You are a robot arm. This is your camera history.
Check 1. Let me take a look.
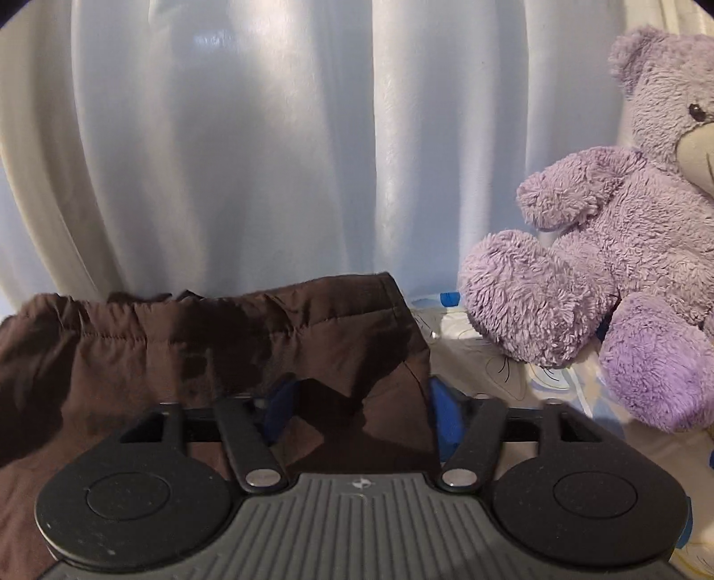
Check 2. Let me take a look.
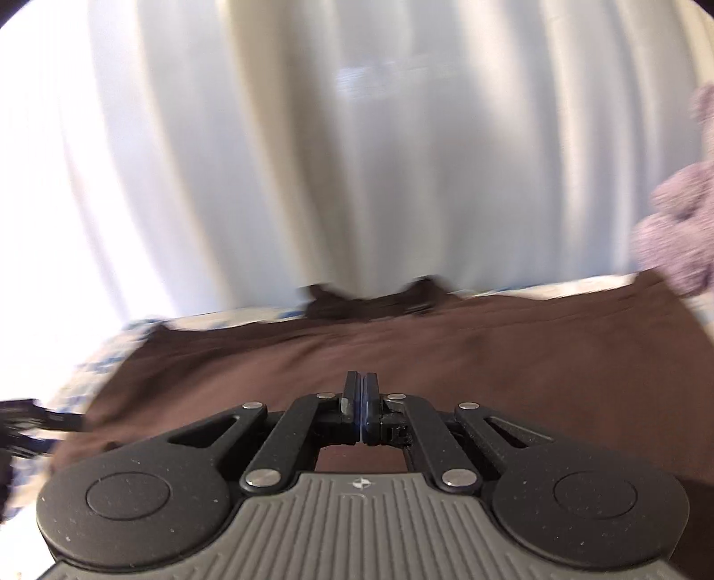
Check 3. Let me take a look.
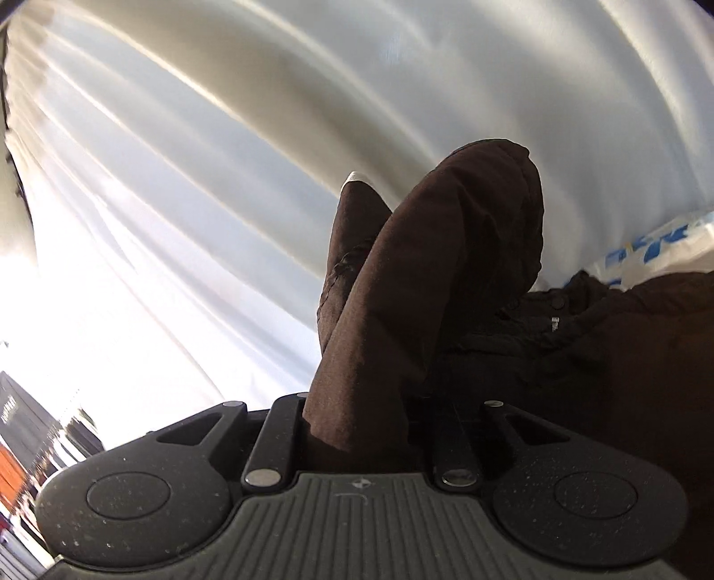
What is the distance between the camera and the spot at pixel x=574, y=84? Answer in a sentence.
Along the camera's viewing axis, the spot at pixel x=574, y=84 is 0.293 m out.
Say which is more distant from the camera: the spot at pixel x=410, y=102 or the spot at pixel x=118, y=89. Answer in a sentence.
Ranking the spot at pixel x=410, y=102 and the spot at pixel x=118, y=89 by depth, the farther comes out as the spot at pixel x=118, y=89.
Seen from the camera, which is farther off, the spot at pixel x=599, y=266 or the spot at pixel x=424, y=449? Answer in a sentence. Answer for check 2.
Ranking the spot at pixel x=599, y=266 and the spot at pixel x=424, y=449 by depth, the farther comes out as the spot at pixel x=599, y=266.
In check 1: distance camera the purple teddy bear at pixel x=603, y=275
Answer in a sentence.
The distance from the camera to the purple teddy bear at pixel x=603, y=275 is 0.242 m.
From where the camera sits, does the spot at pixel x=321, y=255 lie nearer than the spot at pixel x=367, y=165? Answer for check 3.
no
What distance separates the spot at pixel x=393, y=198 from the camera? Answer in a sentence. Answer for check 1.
From where the picture was taken, the spot at pixel x=393, y=198 is about 0.373 m away.
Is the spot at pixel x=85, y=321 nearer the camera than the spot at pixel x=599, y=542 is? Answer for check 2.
no
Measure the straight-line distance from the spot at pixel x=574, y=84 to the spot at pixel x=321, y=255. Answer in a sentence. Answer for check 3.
distance from the spot at pixel x=574, y=84 to the spot at pixel x=321, y=255 is roughly 0.541 m
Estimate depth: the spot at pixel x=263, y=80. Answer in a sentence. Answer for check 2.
The spot at pixel x=263, y=80 has a depth from the camera of 0.426 m.
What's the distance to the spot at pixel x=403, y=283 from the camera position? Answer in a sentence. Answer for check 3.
Relative to the camera, the spot at pixel x=403, y=283 sits at a depth of 0.087 m.
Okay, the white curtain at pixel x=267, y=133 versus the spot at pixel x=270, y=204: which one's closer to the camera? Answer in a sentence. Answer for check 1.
Of the spot at pixel x=270, y=204 and the white curtain at pixel x=267, y=133, the one nearer the lens is the white curtain at pixel x=267, y=133.
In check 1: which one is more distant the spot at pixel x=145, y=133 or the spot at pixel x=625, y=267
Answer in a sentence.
Ranking the spot at pixel x=145, y=133 and the spot at pixel x=625, y=267 by depth, the farther comes out as the spot at pixel x=145, y=133.
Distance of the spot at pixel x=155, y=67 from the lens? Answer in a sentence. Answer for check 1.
From where the picture was taken, the spot at pixel x=155, y=67 is about 0.244 m away.
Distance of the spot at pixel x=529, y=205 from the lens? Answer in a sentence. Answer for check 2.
Seen from the camera, the spot at pixel x=529, y=205 lies at a depth of 0.486 m.
